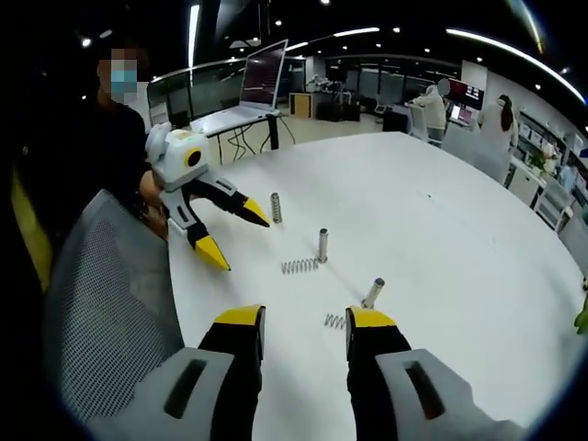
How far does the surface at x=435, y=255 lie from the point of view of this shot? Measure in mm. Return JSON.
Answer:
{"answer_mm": 283}
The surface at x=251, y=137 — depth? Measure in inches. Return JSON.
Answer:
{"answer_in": 132.7}
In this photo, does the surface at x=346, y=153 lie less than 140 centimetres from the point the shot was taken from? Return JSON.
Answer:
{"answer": true}
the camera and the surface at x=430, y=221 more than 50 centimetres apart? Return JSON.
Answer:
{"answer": false}
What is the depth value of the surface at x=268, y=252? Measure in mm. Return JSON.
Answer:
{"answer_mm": 306}
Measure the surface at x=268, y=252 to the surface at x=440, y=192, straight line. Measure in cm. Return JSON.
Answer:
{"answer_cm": 48.9}
